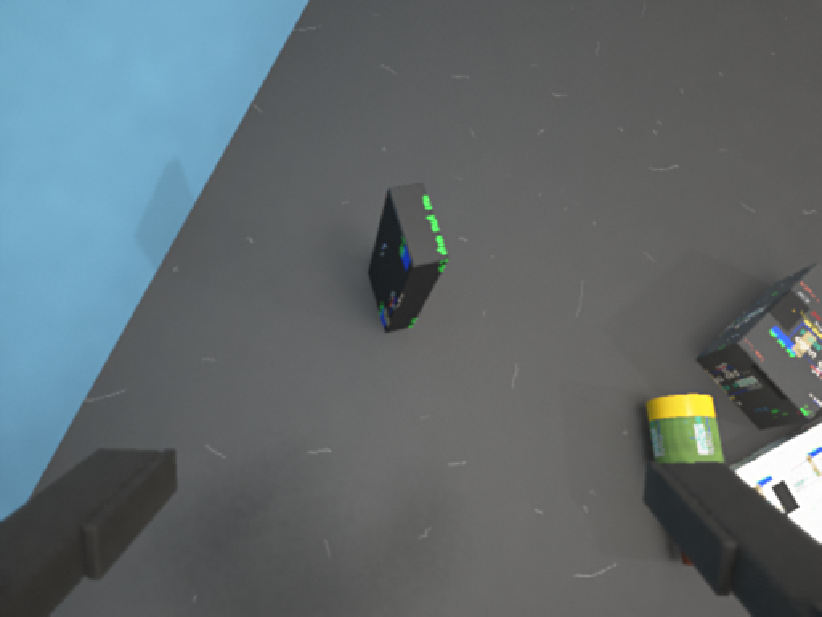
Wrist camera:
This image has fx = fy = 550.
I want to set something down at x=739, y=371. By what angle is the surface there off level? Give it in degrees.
90
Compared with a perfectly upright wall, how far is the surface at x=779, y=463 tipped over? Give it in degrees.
90
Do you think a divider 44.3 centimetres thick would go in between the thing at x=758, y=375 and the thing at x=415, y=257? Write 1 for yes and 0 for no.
0
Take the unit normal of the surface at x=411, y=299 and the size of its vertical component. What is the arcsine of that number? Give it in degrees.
0
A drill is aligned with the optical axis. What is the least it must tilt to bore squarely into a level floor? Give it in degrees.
22
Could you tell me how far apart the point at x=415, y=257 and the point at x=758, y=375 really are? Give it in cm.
29.2
